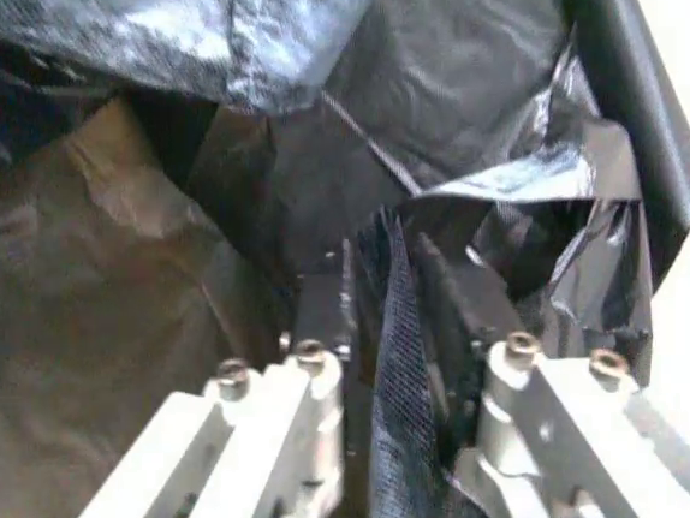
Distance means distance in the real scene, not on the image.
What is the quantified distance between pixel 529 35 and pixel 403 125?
2.76 inches

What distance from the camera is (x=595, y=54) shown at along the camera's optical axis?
18.5cm

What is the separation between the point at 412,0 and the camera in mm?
205

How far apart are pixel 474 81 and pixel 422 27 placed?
3.5 cm

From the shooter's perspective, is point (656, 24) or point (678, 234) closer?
point (678, 234)

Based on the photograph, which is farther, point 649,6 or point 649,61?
point 649,6

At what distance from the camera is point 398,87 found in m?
0.210

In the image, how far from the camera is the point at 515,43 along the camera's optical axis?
0.197m

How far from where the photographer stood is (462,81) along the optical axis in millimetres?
203

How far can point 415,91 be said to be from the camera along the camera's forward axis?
208 millimetres

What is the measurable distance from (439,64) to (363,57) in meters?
0.041

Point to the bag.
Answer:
(397, 332)

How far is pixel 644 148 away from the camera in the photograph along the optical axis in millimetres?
175

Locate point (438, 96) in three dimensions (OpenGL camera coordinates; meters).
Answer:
(0.049, 0.064, -0.206)

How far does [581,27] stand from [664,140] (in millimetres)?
55

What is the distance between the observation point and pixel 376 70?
212mm

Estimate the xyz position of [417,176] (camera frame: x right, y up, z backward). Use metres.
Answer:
(0.039, 0.034, -0.212)
